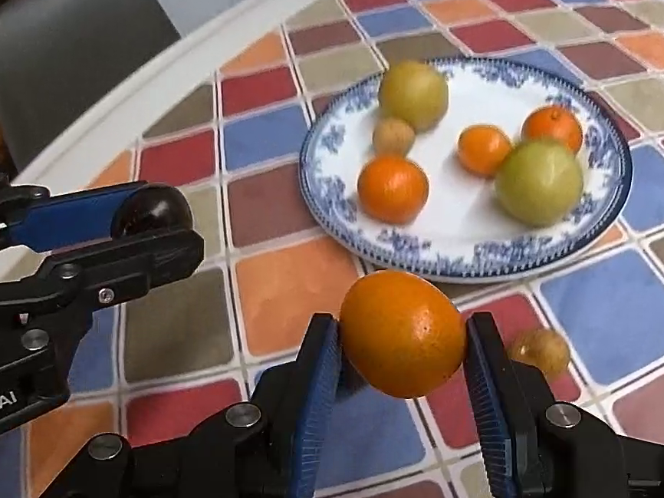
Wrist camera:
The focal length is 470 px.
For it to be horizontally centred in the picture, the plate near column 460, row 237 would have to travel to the left.
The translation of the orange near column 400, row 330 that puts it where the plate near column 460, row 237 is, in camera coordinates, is 3.3 cm right, 0.9 cm up and 15.4 cm forward.
